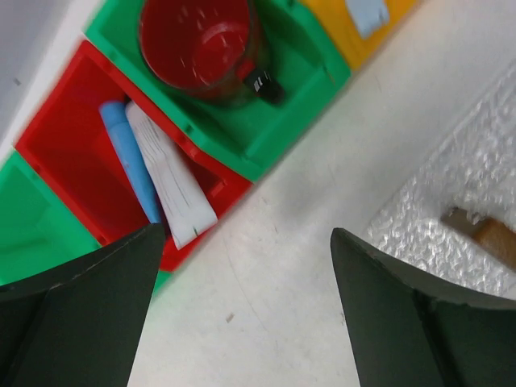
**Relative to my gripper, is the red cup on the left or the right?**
left

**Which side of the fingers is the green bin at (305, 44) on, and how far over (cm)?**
right by 4.0 cm

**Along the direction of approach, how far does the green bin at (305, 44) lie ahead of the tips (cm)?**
16.3 cm

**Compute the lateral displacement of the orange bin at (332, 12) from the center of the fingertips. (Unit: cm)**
right by 5.4 cm

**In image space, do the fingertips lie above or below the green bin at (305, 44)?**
below

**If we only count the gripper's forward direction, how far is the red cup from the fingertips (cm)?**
21.1 cm

